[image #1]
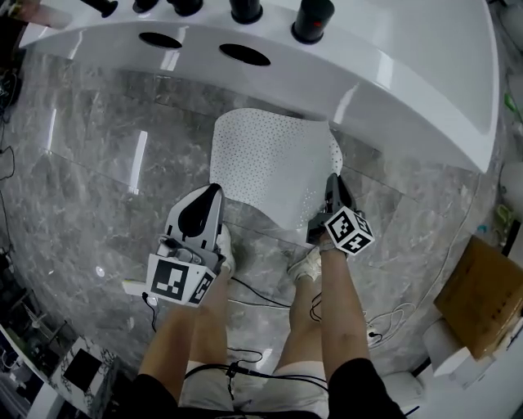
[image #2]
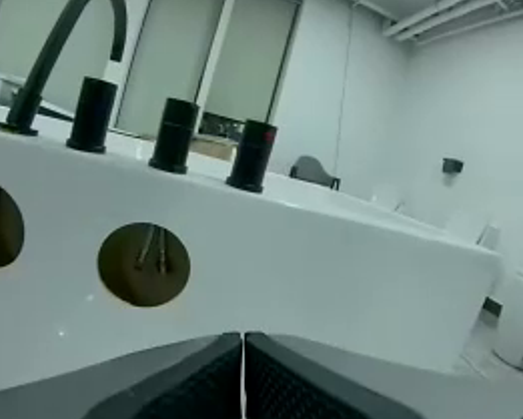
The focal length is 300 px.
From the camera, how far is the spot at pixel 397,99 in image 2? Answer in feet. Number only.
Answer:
12
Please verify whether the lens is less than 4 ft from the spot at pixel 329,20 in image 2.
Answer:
nope
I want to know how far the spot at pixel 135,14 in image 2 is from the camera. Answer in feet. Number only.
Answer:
9
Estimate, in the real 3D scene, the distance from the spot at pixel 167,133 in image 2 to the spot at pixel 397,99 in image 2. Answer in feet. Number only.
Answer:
13
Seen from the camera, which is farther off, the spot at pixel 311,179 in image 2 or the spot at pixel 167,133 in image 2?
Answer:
spot at pixel 311,179 in image 2
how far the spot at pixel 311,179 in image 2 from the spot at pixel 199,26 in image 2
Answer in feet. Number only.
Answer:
7
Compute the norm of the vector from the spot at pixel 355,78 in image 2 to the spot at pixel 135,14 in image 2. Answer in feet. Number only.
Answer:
9
